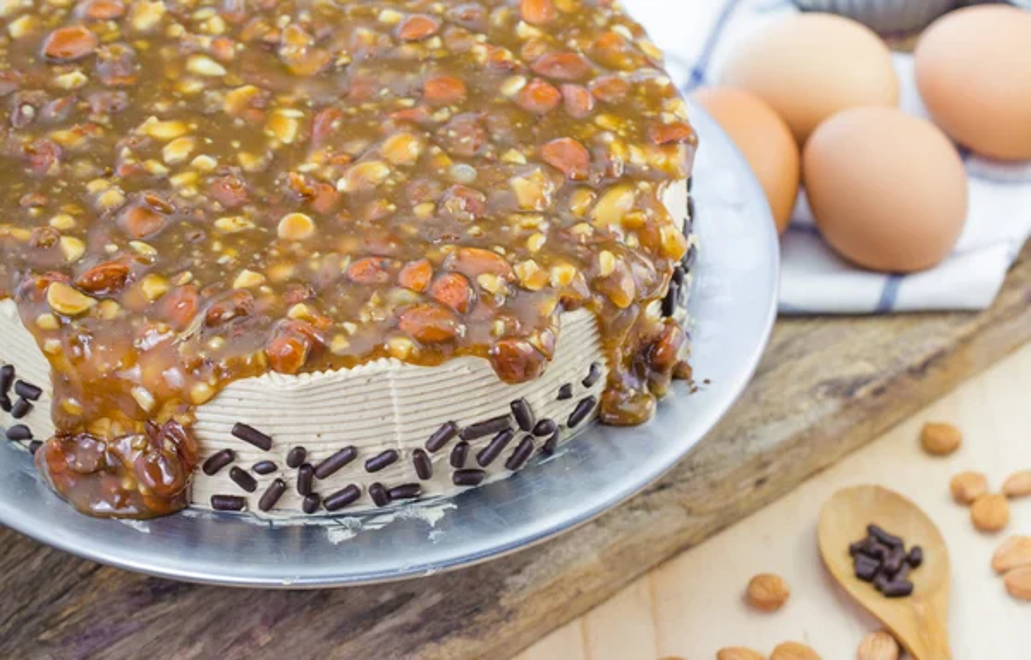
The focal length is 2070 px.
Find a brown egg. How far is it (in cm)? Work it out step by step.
Position in the image: (813, 69)
Edges: (724, 67), (894, 71)
Span in the image = √((894 − 724)² + (71 − 67)²) = 170 px
Real span ≈ 5.3 cm
Depth = focal length × real span ÷ span in the image = 2070 × 5.3 ÷ 170 = 64.5 cm
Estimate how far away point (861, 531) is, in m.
0.58
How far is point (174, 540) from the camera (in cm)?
50.8
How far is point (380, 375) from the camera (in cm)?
49.3
